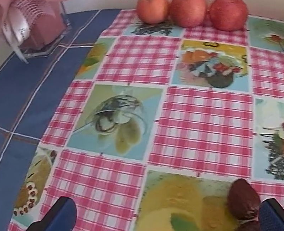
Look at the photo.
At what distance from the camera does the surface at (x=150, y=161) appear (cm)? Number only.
25.7

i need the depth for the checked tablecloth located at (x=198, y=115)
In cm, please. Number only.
28.3

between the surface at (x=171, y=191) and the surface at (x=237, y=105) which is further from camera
surface at (x=237, y=105)

